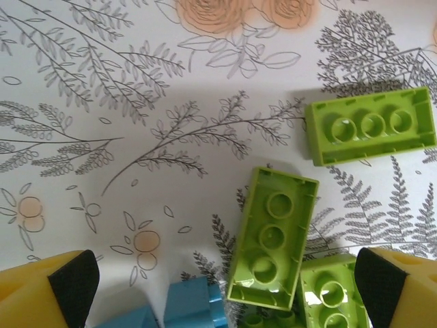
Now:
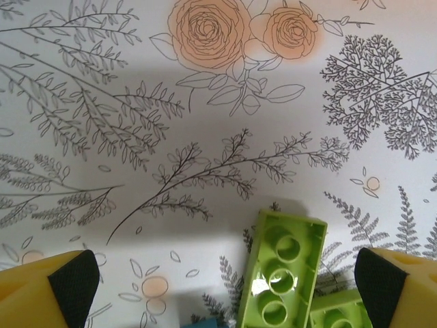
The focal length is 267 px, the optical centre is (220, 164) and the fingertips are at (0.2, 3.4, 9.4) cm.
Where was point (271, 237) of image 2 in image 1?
[264, 193]
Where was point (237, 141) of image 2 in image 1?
[234, 102]
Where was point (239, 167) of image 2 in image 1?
[235, 127]
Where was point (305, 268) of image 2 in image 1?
[296, 226]
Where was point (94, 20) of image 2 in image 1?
out of view
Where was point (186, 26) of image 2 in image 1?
out of view
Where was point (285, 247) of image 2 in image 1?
[277, 204]
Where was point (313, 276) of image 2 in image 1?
[304, 233]
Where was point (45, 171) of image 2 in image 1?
[48, 120]
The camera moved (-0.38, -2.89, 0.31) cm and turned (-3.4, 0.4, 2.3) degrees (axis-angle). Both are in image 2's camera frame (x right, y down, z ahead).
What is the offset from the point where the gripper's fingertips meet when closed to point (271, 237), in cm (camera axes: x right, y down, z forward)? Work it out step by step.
Same point in image 1: (264, 193)
Lens distortion: small
Corrected for the turn = (264, 193) rotated by (3.4, -0.4, -2.3) degrees = (263, 175)
Parallax in y = 175 - 237 = -62 px
Pixels from centre = 175 - 164 = 11 px
Depth = (focal length * move down - pixels from centre * move ahead) / parallax = (267 * (-2.89) - 11 * 0.31) / (-62) = (-771.63 - 3.41) / (-62) = -775.04 / (-62) = 12.5 cm
Right of the camera = (x - centre x) * depth / focal length = (271 - 220) * 12.5 / 267 = 2.4 cm
Down from the camera = (y - centre y) * depth / focal length = (237 - 164) * 12.5 / 267 = 3.4 cm
From the fingertips = (right, down, depth) - fingertips = (2.4, 3.4, 12.5) - (0.2, 3.4, 9.4) = (2.2, 0.0, 3.1) cm
Would closing now pinch that exact spot? no
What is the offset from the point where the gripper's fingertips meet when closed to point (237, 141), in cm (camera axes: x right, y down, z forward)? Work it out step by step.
Same point in image 1: (234, 102)
Lens distortion: small
Corrected for the turn = (234, 102) rotated by (3.4, -0.4, -2.3) degrees = (229, 85)
Parallax in y = 85 - 141 = -56 px
Pixels from centre = 85 - 164 = -79 px
Depth = (focal length * move down - pixels from centre * move ahead) / parallax = (267 * (-2.89) - (-79) * 0.31) / (-56) = (-771.63 - (-24.49)) / (-56) = -747.14 / (-56) = 13.3 cm
Right of the camera = (x - centre x) * depth / focal length = (237 - 220) * 13.3 / 267 = 0.8 cm
Down from the camera = (y - centre y) * depth / focal length = (141 - 164) * 13.3 / 267 = -1.1 cm
From the fingertips = (right, down, depth) - fingertips = (0.8, -1.1, 13.3) - (0.2, 3.4, 9.4) = (0.6, -4.5, 3.9) cm
Would closing now pinch that exact spot? no
